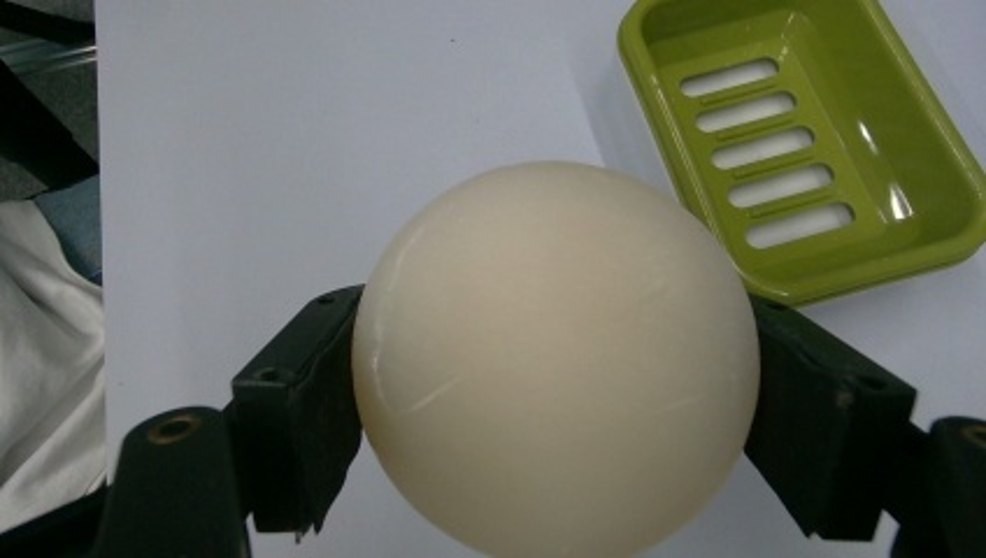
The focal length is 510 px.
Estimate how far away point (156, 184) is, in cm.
22.6
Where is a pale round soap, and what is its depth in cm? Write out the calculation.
Location: (556, 366)
Edges: (354, 360), (756, 360)
Size in the image = 756 - 354 = 402 px
Real size ≈ 6.4 cm
Depth = focal length × real size / size in the image = 510 × 6.4 / 402 = 8.1 cm
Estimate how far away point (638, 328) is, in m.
0.076
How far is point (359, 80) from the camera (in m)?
0.235
